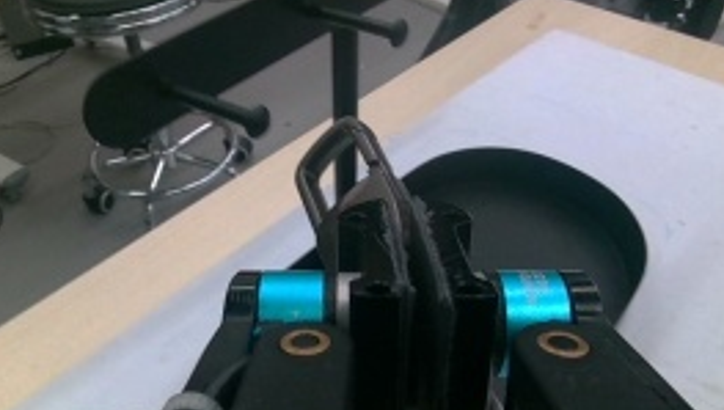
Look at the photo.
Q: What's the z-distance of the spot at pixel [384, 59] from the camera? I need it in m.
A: 1.81 m
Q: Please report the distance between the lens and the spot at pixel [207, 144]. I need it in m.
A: 1.46 m
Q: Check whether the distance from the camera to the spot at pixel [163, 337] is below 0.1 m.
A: no
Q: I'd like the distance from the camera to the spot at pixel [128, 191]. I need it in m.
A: 1.28 m
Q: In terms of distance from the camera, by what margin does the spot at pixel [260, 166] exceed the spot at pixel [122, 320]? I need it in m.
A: 0.12 m
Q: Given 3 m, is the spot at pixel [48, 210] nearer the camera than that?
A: yes
